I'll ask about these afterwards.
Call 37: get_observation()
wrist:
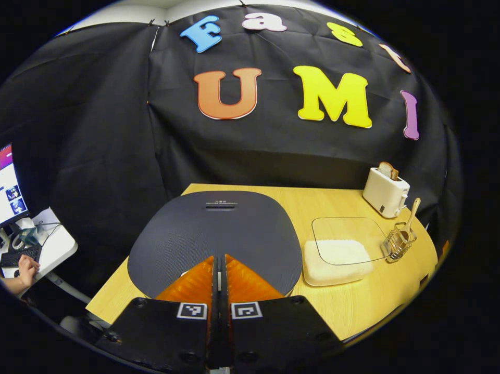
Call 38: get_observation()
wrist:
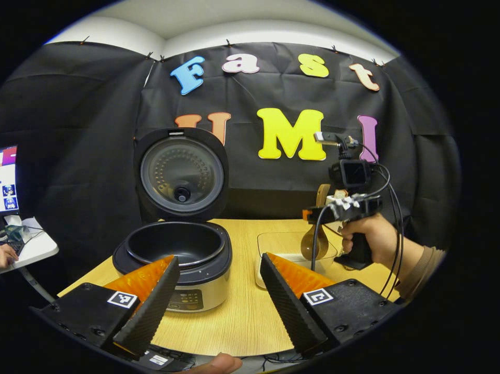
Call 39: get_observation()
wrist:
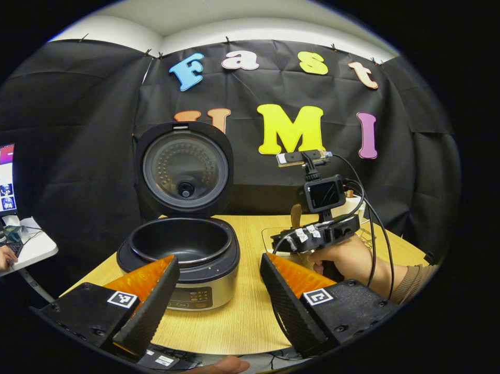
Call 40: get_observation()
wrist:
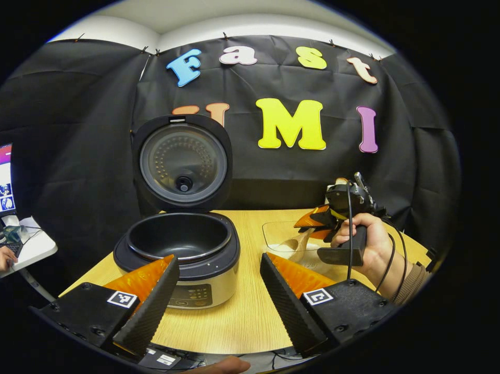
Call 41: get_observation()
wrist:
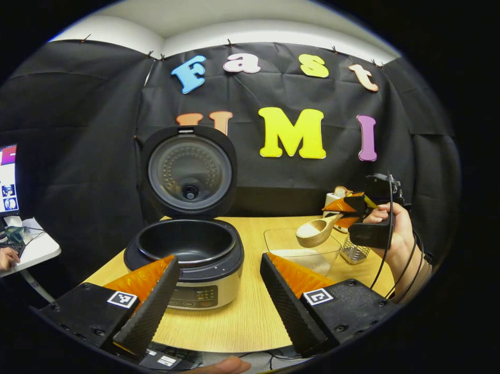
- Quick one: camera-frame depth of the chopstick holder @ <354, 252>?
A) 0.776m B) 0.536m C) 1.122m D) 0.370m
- D
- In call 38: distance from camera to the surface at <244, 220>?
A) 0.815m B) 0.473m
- A
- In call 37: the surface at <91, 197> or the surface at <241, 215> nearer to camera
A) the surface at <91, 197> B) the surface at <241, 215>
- B
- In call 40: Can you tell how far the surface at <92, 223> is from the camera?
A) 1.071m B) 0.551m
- B
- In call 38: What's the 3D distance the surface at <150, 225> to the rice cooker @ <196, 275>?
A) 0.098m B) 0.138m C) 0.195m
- C
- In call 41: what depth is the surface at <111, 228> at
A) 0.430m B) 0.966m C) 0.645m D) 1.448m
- C
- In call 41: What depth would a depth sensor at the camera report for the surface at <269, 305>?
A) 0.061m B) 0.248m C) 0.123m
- B
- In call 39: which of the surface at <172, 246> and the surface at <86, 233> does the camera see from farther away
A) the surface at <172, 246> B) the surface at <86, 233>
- B
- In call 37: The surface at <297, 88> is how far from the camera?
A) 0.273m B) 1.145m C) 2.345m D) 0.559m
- D
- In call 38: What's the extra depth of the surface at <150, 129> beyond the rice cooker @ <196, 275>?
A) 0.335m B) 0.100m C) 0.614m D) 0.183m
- C
